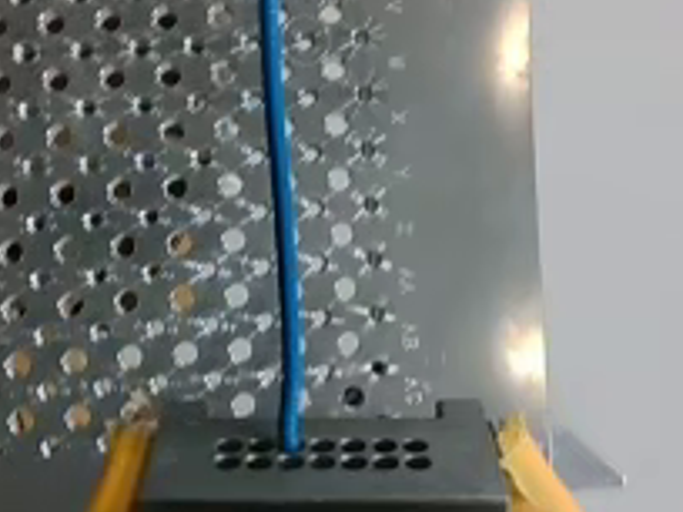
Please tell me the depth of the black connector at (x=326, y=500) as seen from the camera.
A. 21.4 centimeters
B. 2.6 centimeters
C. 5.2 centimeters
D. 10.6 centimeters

D

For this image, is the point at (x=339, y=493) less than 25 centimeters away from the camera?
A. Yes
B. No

A

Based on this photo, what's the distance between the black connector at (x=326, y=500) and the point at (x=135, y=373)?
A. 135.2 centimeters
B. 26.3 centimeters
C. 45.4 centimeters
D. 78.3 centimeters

B

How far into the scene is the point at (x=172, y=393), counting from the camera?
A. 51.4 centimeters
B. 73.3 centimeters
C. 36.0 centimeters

C

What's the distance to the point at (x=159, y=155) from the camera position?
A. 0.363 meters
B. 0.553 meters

A

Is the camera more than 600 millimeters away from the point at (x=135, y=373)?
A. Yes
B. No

B

